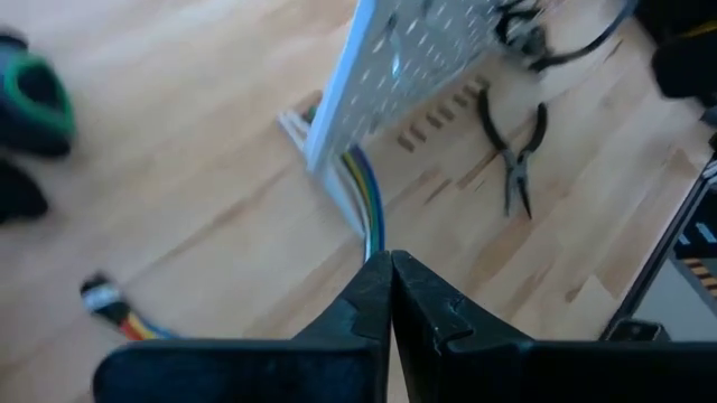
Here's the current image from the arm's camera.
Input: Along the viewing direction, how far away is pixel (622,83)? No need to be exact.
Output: The depth is 51 centimeters.
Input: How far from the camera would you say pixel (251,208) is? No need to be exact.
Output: It's about 31 centimeters away.
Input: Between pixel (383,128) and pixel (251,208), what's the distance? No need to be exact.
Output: approx 15 centimeters
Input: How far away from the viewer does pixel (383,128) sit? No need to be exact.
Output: Somewhere near 37 centimeters.
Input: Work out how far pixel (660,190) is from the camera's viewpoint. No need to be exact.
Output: 49 centimeters, roughly.
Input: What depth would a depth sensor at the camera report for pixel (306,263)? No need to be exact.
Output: 32 centimeters.
